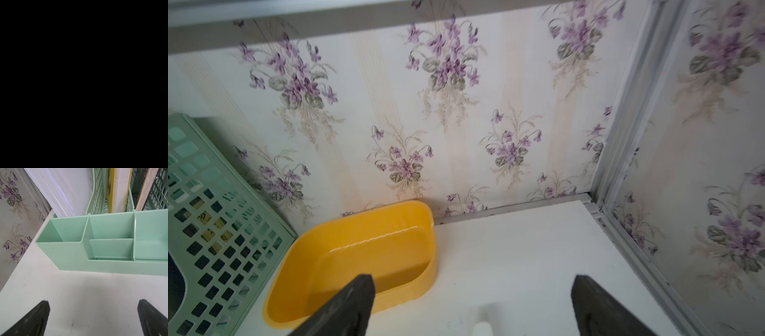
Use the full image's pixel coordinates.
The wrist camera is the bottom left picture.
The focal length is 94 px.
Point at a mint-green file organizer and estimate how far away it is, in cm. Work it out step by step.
Pixel: (121, 266)
Endpoints: (132, 212), (132, 273)
Size in pixels = 273 - 212 = 61 px
True size ≈ 10.3 cm
Distance from the camera = focal length × true size / size in pixels = 94 × 10.3 / 61 = 15.9 cm
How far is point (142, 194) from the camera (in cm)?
23.5
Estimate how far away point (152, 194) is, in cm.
27.4
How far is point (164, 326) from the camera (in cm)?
6.2
